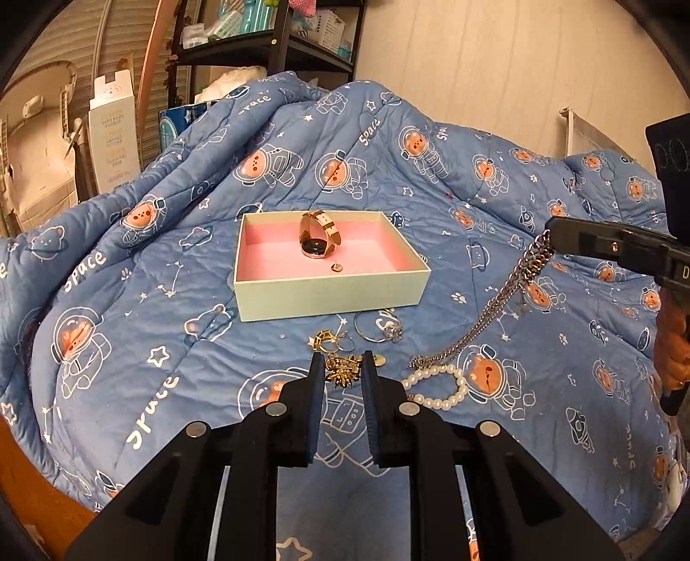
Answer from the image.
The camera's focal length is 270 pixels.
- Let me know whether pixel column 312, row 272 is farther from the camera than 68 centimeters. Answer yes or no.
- No
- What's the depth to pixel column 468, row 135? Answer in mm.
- 530 millimeters
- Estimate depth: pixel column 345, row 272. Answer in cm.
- 33.2 centimeters
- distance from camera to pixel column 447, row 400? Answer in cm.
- 20.8 centimeters
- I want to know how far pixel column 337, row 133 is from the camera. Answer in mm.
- 414 millimeters
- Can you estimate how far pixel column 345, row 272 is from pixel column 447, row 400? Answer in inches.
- 7.7 inches
